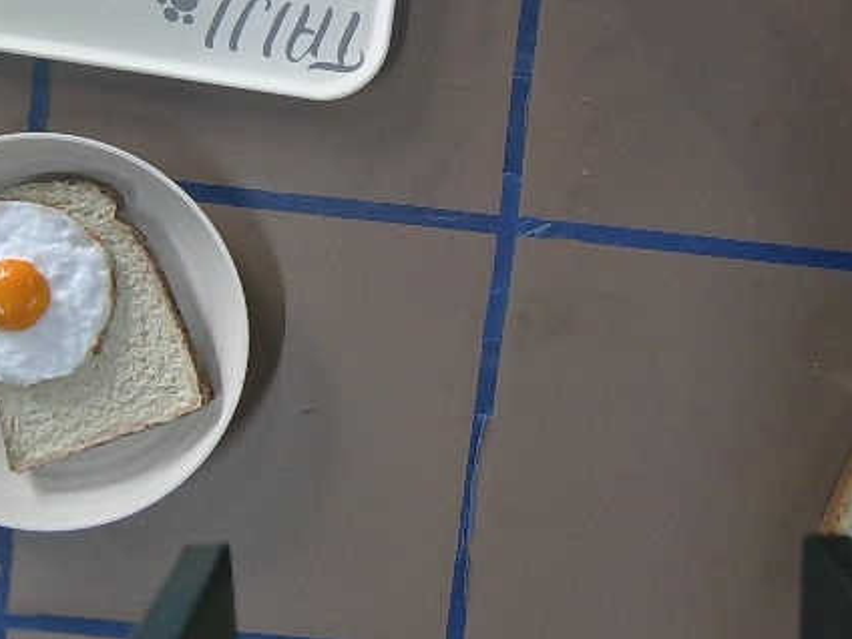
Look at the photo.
Query: sideways and vertical correction to aim the gripper at the egg-topped slice near (17, 278)? Reply in plain English.
Result: 8.6 inches to the left and 0.2 inches up in the gripper frame.
Query: Give the along-axis distance from the fingertip plane to the egg-topped slice near (17, 278). Reply in plain English.
Result: 11.5 inches in the pointing direction.
